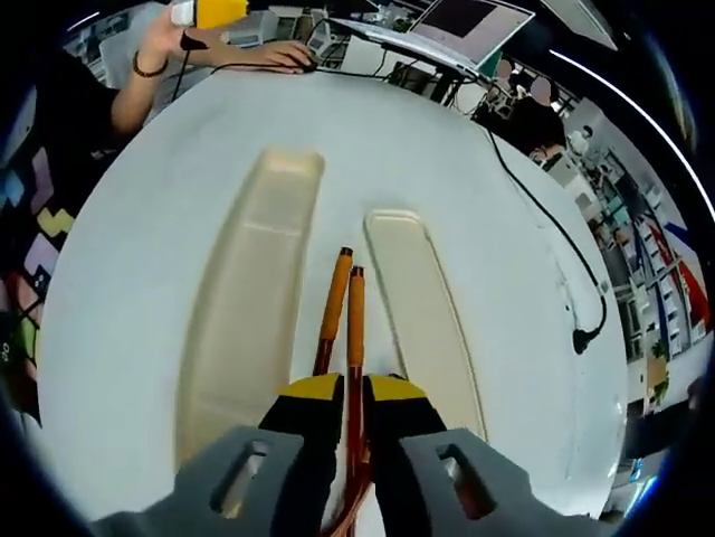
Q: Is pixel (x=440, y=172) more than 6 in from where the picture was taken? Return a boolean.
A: True
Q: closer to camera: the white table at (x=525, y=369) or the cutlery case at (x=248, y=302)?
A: cutlery case
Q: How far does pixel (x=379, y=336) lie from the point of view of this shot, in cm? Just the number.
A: 13.9
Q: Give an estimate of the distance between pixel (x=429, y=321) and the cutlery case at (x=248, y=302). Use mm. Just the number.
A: 117
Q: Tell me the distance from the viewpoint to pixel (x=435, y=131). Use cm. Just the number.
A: 31.8
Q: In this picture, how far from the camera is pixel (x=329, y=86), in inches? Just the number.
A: 11.8
